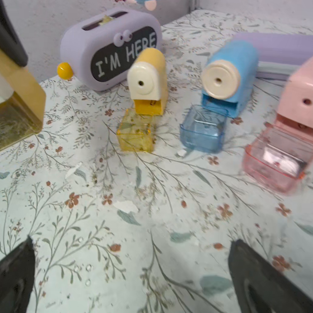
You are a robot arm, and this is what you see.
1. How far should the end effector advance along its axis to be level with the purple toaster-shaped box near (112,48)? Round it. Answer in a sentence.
Along the gripper's pointing direction, the purple toaster-shaped box near (112,48) lies ahead of the fingertips by 0.35 m.
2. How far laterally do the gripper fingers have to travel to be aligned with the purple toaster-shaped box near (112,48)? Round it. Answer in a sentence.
The lateral shift required before the jaws line up with the purple toaster-shaped box near (112,48) is 0.04 m to the left.
